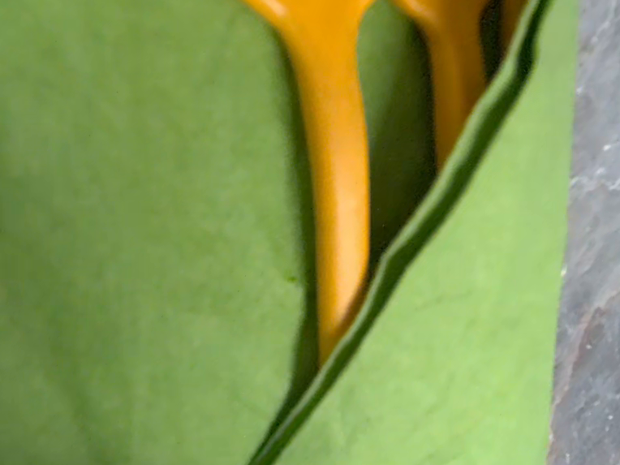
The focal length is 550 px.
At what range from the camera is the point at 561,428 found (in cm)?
15.7

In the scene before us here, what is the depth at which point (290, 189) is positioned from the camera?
0.072 metres

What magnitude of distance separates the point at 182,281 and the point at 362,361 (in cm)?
3.0

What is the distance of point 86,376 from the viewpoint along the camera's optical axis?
0.061m

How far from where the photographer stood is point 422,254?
0.265 ft

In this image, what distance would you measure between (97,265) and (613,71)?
113mm

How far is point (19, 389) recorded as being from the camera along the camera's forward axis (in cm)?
5.7

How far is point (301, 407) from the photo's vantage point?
0.079 meters

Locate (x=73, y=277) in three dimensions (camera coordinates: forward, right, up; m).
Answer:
(0.058, -0.026, -0.005)

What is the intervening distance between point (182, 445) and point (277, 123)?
0.137ft

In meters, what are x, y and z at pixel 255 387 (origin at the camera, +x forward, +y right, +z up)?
(0.076, -0.008, -0.021)

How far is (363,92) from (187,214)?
29 mm

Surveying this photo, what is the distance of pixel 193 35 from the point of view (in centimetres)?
6.0

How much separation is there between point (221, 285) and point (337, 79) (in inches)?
1.09

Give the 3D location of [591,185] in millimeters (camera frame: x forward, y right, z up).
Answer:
(130, 63, 9)

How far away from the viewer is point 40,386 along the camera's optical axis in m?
0.058

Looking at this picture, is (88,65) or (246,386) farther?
(246,386)

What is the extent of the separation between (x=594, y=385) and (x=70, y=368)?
0.502 feet

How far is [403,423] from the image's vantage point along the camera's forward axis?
89mm
